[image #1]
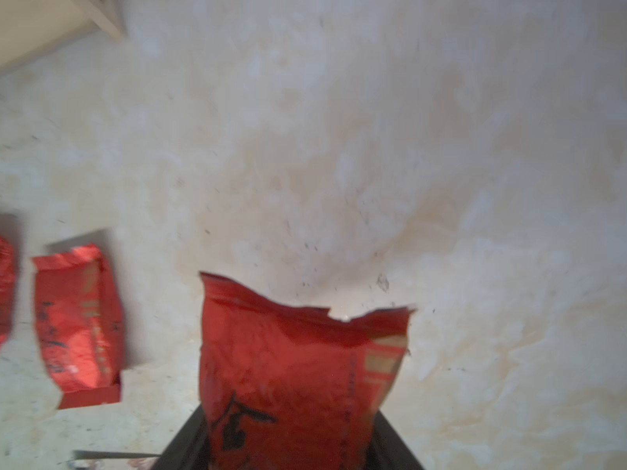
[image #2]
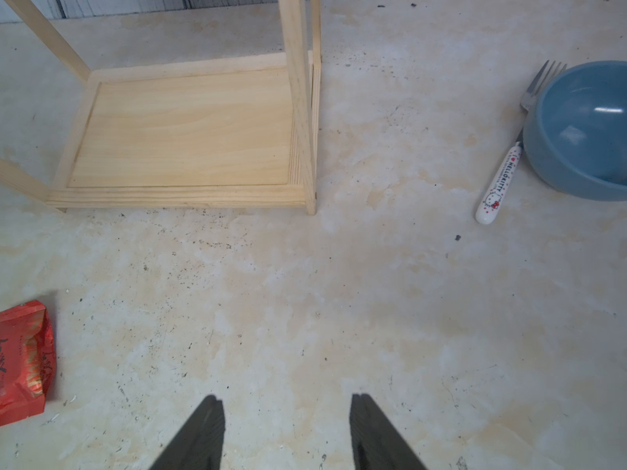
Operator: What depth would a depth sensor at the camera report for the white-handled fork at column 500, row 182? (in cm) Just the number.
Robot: 26.2
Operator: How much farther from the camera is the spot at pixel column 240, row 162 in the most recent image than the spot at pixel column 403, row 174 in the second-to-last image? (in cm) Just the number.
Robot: 10.4
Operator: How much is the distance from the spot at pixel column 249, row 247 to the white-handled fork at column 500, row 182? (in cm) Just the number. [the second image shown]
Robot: 24.2
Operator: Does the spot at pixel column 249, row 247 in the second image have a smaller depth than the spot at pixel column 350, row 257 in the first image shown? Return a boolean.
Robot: False
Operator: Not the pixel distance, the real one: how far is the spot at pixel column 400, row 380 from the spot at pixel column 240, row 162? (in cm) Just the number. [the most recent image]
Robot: 23.9
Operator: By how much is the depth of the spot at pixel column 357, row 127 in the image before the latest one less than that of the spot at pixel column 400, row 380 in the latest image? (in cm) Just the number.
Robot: 5.3
